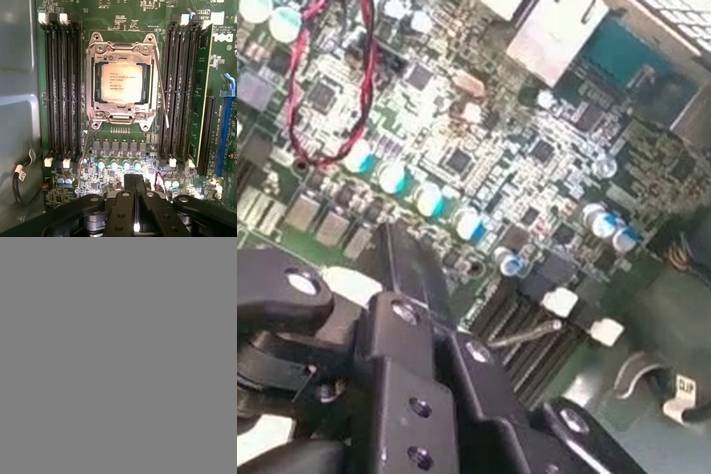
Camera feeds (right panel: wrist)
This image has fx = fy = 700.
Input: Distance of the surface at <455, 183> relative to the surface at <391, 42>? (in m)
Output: 0.047
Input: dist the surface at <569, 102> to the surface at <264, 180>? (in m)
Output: 0.096
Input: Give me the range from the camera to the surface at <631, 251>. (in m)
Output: 0.244
